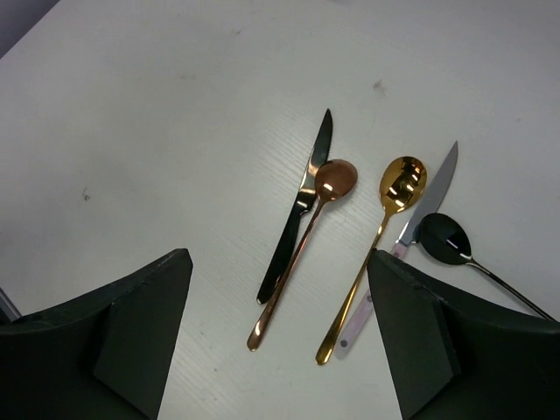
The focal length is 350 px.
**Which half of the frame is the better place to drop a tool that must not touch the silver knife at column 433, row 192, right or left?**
left

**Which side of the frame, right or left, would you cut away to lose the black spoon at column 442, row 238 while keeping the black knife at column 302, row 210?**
right

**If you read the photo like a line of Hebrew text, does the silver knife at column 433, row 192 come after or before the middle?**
before

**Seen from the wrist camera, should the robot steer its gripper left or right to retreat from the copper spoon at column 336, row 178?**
left

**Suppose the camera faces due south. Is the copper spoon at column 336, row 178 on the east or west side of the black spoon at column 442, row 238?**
east

